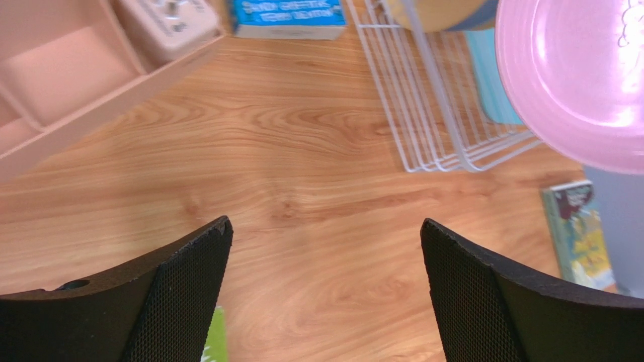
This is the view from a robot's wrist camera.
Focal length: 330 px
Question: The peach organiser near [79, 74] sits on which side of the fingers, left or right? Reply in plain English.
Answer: The lateral correction needed for the peach organiser is to the left.

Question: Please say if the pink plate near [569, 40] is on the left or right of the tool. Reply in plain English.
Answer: With the gripper as reference, the pink plate sits to the right.

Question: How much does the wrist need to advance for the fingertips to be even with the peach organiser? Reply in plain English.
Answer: In the pointing direction, the distance still to close between the jaws and the peach organiser is 14.0 centimeters.

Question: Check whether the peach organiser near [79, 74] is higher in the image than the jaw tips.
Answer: Yes.

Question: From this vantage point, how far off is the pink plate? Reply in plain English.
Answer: The distance between the camera and the pink plate comes out to 25.7 centimeters.

